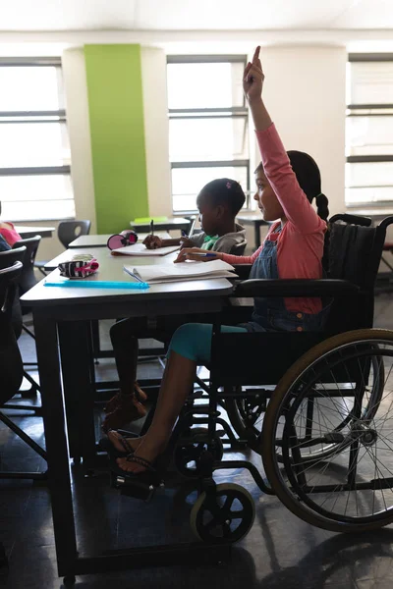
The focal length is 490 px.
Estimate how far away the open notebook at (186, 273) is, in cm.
130.6
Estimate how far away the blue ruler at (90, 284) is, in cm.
122.3
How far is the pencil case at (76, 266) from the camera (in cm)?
137.2
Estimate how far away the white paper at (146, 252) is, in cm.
201.6
